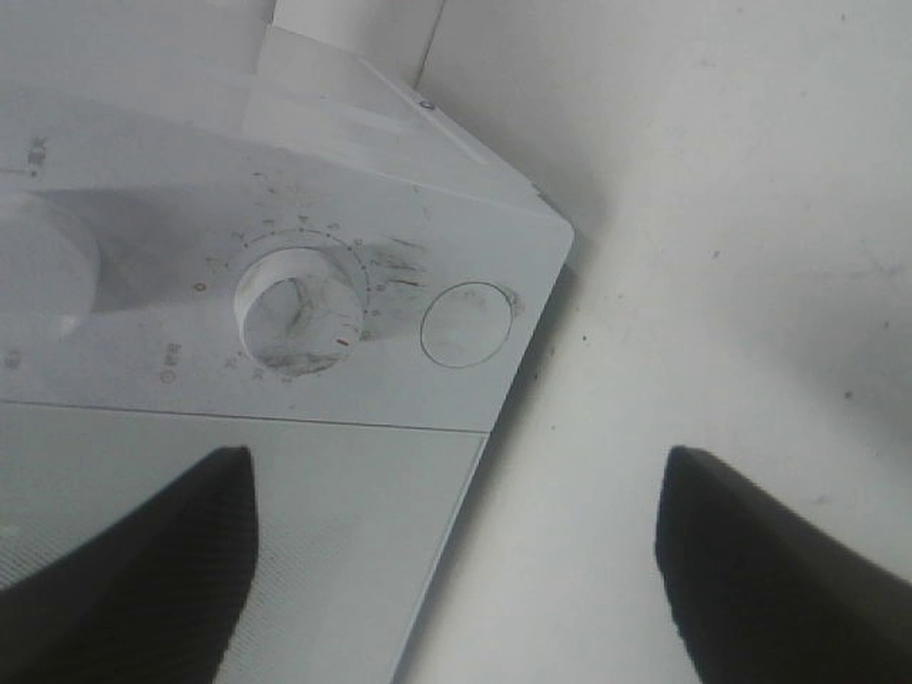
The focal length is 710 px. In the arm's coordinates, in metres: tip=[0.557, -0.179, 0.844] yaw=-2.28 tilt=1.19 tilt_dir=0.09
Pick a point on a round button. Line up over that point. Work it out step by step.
Round button: pixel (466, 324)
Spot straight below the gripper: (841, 518)
Gap right in the picture ~ -0.100 m
Gap up in the picture ~ 0.071 m
Picture right, in the arm's axes = (cos(yaw), sin(yaw)) = (cos(-2.28), sin(-2.28)) = (-0.651, -0.759)
Picture up, in the arm's axes = (-sin(yaw), cos(yaw)) = (0.759, -0.651)
Move = gap right * picture right + gap up * picture up = -0.100 * (-0.651, -0.759) + 0.071 * (0.759, -0.651) = (0.119, 0.030) m
New position = tip + move = (0.557, -0.179) + (0.119, 0.030) = (0.676, -0.149) m
Distance to move = sqrt(0.119**2 + 0.030**2) = 0.123 m
Lined up to begin with (within 0.02 m)? 0.123 >= 0.02, so no
